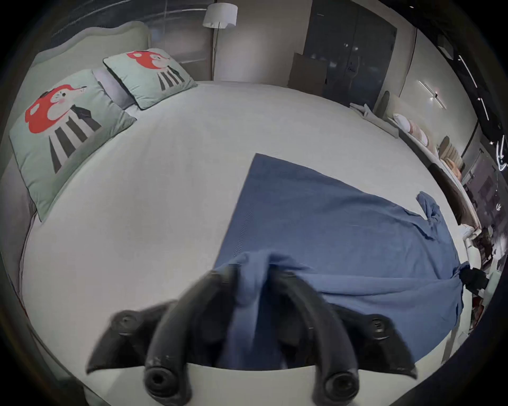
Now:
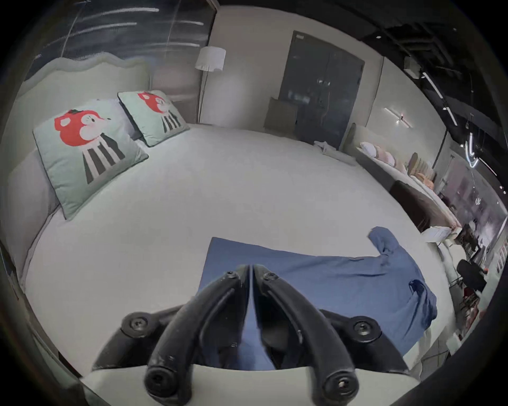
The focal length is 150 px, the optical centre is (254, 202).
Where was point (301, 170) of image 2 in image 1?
[347, 134]
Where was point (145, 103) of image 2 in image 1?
[137, 62]
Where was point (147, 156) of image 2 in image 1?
[134, 120]
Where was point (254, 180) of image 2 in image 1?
[285, 143]
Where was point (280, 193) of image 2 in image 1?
[327, 166]
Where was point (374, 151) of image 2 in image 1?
[407, 125]
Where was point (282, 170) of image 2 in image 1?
[323, 131]
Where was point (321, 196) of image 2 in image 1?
[380, 176]
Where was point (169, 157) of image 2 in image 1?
[161, 117]
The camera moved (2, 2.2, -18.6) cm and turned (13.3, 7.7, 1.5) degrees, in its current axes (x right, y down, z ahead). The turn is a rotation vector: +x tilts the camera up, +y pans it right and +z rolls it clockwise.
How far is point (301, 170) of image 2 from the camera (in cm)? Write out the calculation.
Same point in image 1: (347, 134)
Lens distortion: too large to triangulate
Estimated depth ≈ 65.7 cm
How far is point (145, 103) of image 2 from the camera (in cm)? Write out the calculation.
Same point in image 1: (137, 62)
Lens distortion: too large to triangulate
Estimated depth ≈ 56.1 cm
